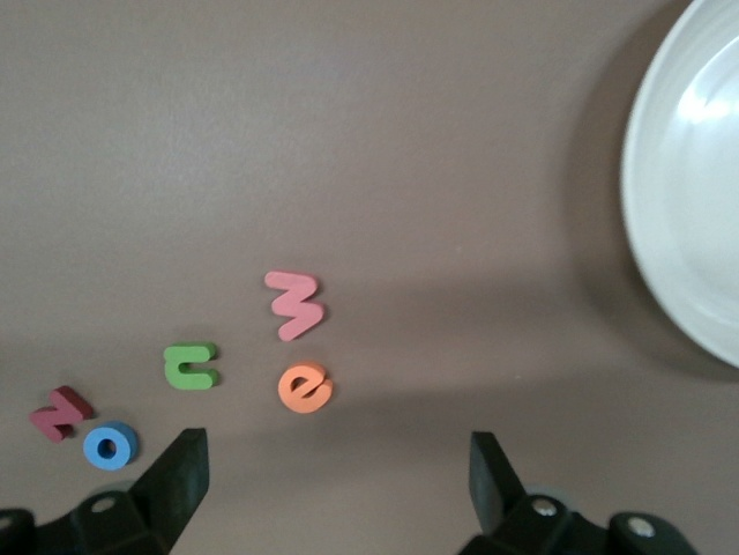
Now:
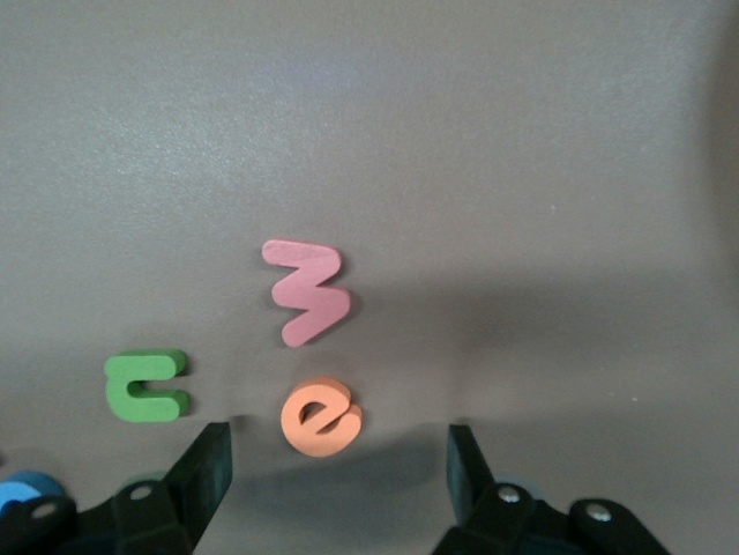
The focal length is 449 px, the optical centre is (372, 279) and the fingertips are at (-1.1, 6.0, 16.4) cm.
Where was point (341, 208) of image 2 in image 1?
[317, 250]
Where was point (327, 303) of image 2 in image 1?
[308, 312]
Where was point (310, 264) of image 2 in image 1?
[296, 287]
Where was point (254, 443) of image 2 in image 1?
[262, 403]
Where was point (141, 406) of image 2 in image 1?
[187, 379]
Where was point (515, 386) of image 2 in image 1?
[435, 367]
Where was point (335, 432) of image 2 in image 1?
[314, 397]
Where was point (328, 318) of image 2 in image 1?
[309, 322]
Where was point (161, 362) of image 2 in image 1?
[199, 350]
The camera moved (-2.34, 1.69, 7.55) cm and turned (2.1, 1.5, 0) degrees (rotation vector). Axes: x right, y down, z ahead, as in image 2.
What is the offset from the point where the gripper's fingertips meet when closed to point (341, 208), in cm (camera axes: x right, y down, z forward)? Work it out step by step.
Same point in image 1: (317, 250)
Lens distortion: small
Corrected for the turn = (317, 250) rotated by (-2.1, -1.5, 0) degrees = (305, 266)
Disparity in y = 266 − 208 = 58 px
Pixels from centre = 266 − 279 = -13 px
Depth = (focal length × move down − pixels from centre × move ahead) / disparity = (449 × 1.69 − (-13) × 7.55) / 58 = (758.81 − (-98.15)) / 58 = 856.96 / 58 = 14.8 cm
Right of the camera = (x − centre x) × depth / focal length = (341 − 372) × 14.8 / 449 = -1.0 cm
Down from the camera = (y − centre y) × depth / focal length = (208 − 279) × 14.8 / 449 = -2.3 cm
From the fingertips = (right, down, depth) − fingertips = (-1.0, -2.3, 14.8) − (-1.1, 6.0, 16.4) = (0.1, -8.3, -1.6) cm
Would the fingertips close on that exact spot? no
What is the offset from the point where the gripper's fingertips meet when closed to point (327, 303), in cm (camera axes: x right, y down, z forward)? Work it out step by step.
Same point in image 1: (308, 312)
Lens distortion: small
Corrected for the turn = (308, 312) rotated by (-2.1, -1.5, 0) degrees = (296, 329)
Disparity in x = 296 − 327 = -31 px
Pixels from centre = 296 − 372 = -76 px
Depth = (focal length × move right − pixels from centre × move ahead) / disparity = (449 × (-2.34) − (-76) × 7.55) / (-31) = (-1050.66 − (-573.8)) / (-31) = -476.86 / (-31) = 15.4 cm
Right of the camera = (x − centre x) × depth / focal length = (327 − 372) × 15.4 / 449 = -1.5 cm
Down from the camera = (y − centre y) × depth / focal length = (303 − 279) × 15.4 / 449 = 0.8 cm
From the fingertips = (right, down, depth) − fingertips = (-1.5, 0.8, 15.4) − (-1.1, 6.0, 16.4) = (-0.4, -5.2, -1.0) cm
Would the fingertips close on that exact spot? no
